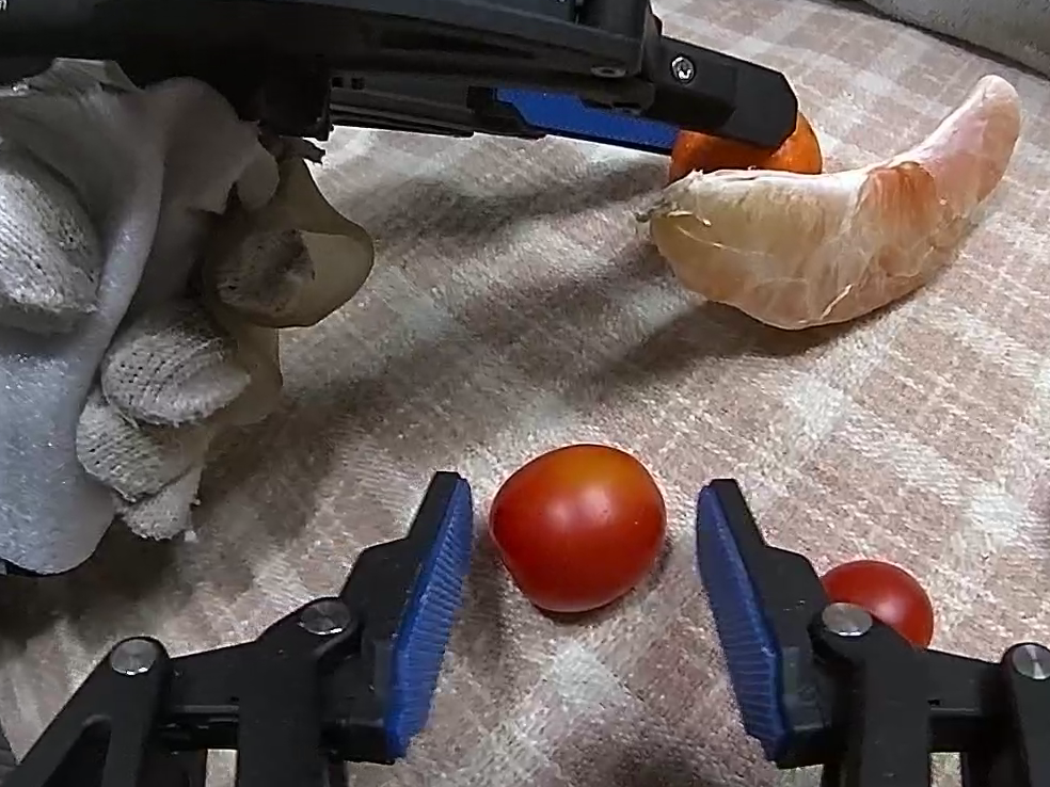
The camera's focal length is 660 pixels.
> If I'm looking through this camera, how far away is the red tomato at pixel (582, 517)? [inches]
About 4.4 inches
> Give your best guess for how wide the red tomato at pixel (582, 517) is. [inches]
About 1.2 inches
